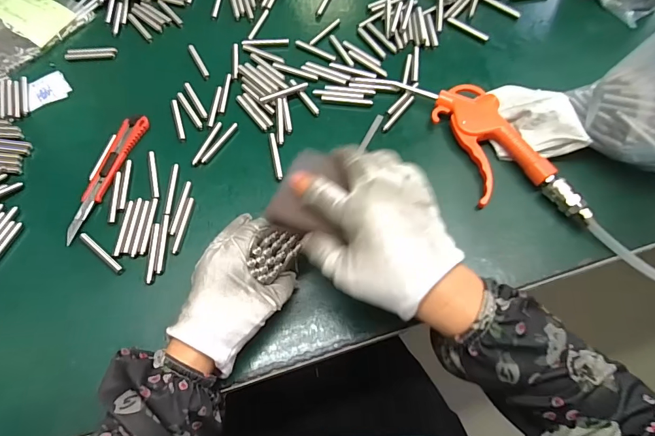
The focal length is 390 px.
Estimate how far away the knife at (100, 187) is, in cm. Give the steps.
Edge pixels: (147, 117), (66, 242)
Physical size across the line of sight ≈ 15.3 cm
Apparent size = √((147 − 66)² + (242 − 117)²) = 149 px
Distance from the camera = focal length × physical size ÷ apparent size = 390 × 15.3 ÷ 149 = 40.0 cm
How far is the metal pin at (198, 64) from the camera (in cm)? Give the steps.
Edge pixels: (188, 44), (208, 79)
Physical size across the line of sight ≈ 4.8 cm
Apparent size = √((208 − 188)² + (79 − 44)²) = 40 px
Distance from the camera = focal length × physical size ÷ apparent size = 390 × 4.8 ÷ 40 = 46.8 cm
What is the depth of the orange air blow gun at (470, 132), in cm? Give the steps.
Edge pixels: (356, 79), (591, 218)
Physical size across the line of sight ≈ 28.7 cm
Apparent size = √((591 − 356)² + (218 − 79)²) = 273 px
Distance from the camera = focal length × physical size ÷ apparent size = 390 × 28.7 ÷ 273 = 41.0 cm
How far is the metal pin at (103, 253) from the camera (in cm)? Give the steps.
Edge pixels: (80, 233), (121, 272)
Physical size across the line of sight ≈ 5.3 cm
Apparent size = √((121 − 80)² + (272 − 233)²) = 57 px
Distance from the camera = focal length × physical size ÷ apparent size = 390 × 5.3 ÷ 57 = 36.3 cm
